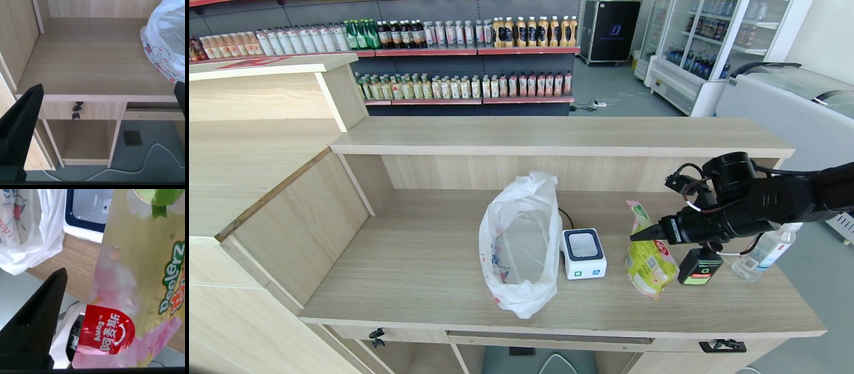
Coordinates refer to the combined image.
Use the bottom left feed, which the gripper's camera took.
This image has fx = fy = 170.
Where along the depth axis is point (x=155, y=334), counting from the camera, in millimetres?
I'd estimate 129 mm.
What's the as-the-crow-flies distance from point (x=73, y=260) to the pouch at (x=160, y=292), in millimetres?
Best guess: 243 mm.
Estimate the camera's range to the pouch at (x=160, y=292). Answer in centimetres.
Roughly 11.4 cm from the viewpoint.
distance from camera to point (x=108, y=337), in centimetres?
Estimated at 11.7 cm.
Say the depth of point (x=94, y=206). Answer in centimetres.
26.0 cm from the camera.
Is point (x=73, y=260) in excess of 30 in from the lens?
No
